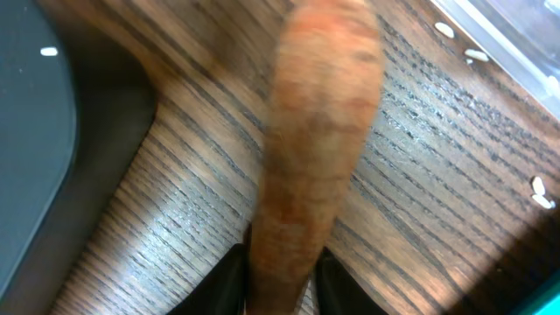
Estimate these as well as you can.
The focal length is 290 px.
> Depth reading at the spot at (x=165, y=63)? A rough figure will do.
It's about 87 mm away.
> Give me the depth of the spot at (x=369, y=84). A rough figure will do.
Estimated at 83 mm.
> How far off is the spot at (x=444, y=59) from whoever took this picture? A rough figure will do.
84 mm, roughly.
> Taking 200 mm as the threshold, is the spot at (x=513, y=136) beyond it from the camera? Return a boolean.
False
